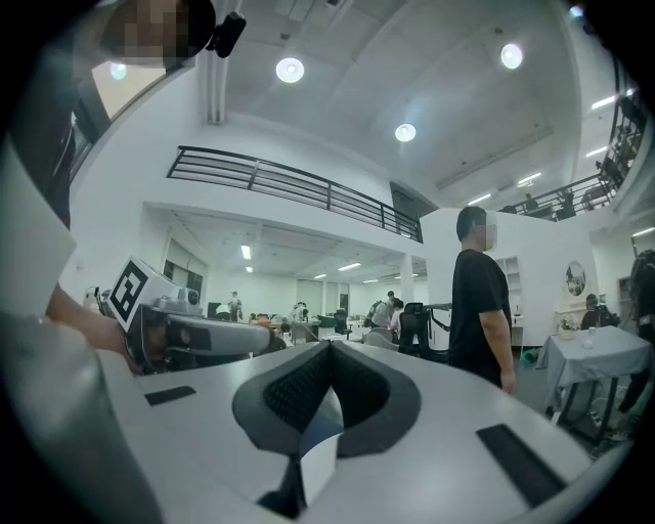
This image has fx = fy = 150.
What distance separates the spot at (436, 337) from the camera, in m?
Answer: 2.70m.
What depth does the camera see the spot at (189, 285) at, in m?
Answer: 4.82m.
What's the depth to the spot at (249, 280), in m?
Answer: 7.09m.
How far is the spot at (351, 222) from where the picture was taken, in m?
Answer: 3.33m.
